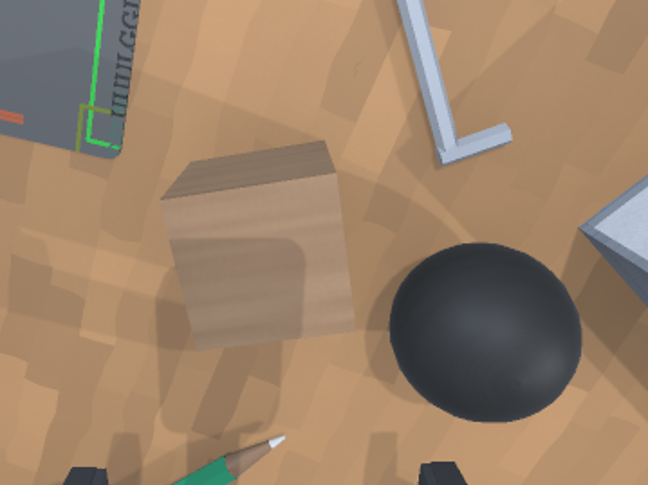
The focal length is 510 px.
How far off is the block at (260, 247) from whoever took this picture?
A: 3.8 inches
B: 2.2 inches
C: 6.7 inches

A

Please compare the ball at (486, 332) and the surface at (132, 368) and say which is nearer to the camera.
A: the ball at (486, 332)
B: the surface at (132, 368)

A

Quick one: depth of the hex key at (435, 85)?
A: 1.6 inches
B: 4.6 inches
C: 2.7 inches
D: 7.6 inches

B

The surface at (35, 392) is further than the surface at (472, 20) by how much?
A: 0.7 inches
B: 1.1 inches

B

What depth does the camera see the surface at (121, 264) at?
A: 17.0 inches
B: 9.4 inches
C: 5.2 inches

C

